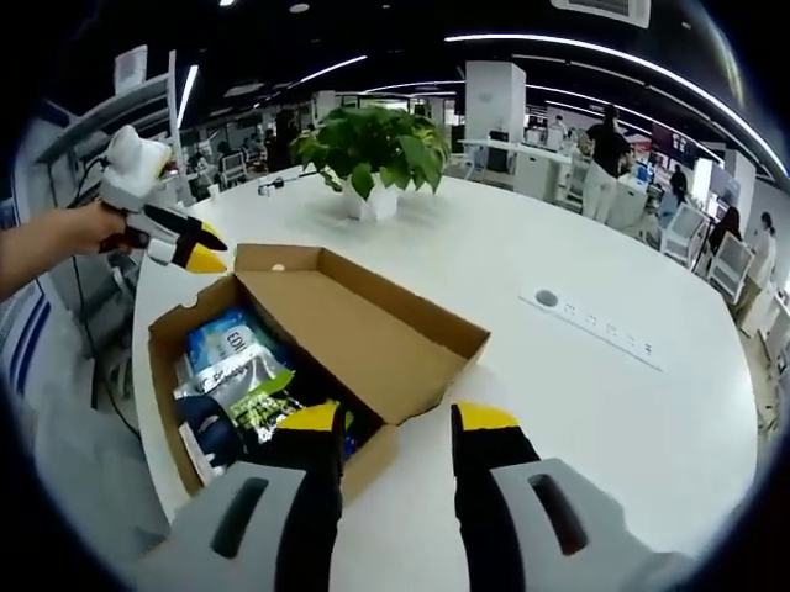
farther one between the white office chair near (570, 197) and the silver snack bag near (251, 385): white office chair
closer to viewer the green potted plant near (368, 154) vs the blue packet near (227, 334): blue packet
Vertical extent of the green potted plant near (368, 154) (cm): 26
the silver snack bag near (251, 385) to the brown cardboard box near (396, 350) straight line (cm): 15
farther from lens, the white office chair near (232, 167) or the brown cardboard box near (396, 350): white office chair
